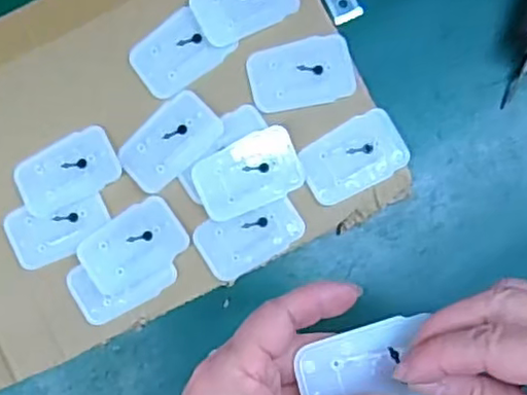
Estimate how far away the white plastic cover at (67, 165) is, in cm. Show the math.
Endpoints: (20, 196), (113, 148)
True size ≈ 7.2 cm
Size in pixels = √((113 − 20)² + (196 − 148)²) = 105 px
Focal length ≈ 650 px
Depth = focal length × true size ÷ size in pixels = 650 × 7.2 ÷ 105 = 44.6 cm
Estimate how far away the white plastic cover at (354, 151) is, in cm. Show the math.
Endpoints: (306, 184), (398, 131)
True size ≈ 7.2 cm
Size in pixels = √((398 − 306)² + (184 − 131)²) = 106 px
Depth = focal length × true size ÷ size in pixels = 650 × 7.2 ÷ 106 = 44.2 cm
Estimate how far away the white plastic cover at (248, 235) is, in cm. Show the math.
Endpoints: (203, 260), (295, 208)
True size ≈ 7.3 cm
Size in pixels = √((295 − 203)² + (260 − 208)²) = 106 px
Depth = focal length × true size ÷ size in pixels = 650 × 7.3 ÷ 106 = 44.8 cm
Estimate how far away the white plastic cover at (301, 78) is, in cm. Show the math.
Endpoints: (250, 87), (352, 61)
True size ≈ 7.3 cm
Size in pixels = √((352 − 250)² + (87 − 61)²) = 105 px
Depth = focal length × true size ÷ size in pixels = 650 × 7.3 ÷ 105 = 45.2 cm
